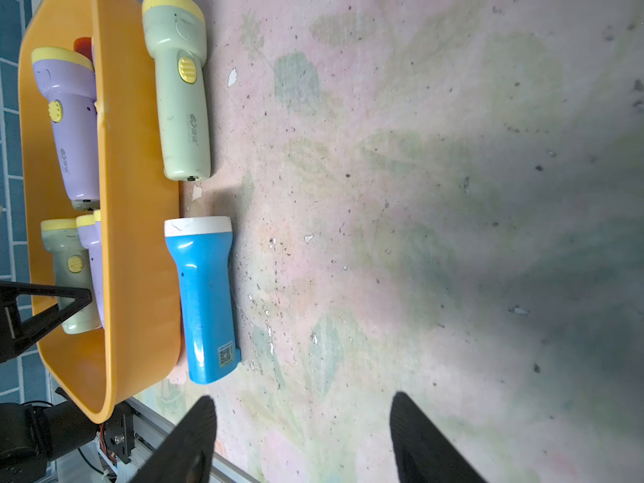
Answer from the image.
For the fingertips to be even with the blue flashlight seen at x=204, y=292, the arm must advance 10.0 cm.
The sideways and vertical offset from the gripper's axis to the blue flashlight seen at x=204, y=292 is 6.7 cm to the left and 2.6 cm down.
